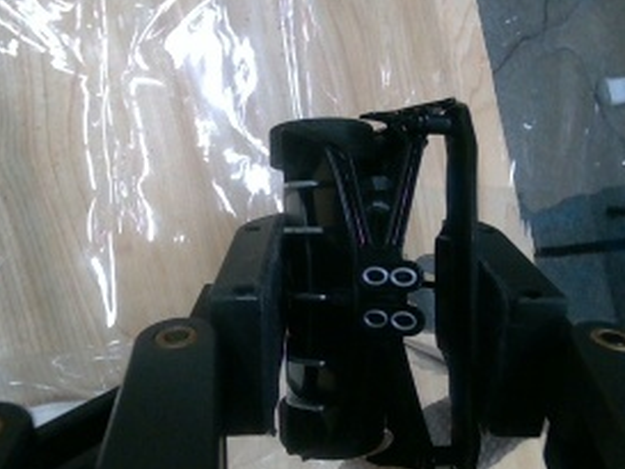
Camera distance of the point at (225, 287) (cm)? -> about 7.8 cm
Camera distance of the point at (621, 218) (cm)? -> about 130.7 cm
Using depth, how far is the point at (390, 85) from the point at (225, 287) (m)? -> about 0.246 m
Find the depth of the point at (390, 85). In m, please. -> about 0.296 m
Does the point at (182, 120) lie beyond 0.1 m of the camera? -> yes
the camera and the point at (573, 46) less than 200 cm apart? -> yes
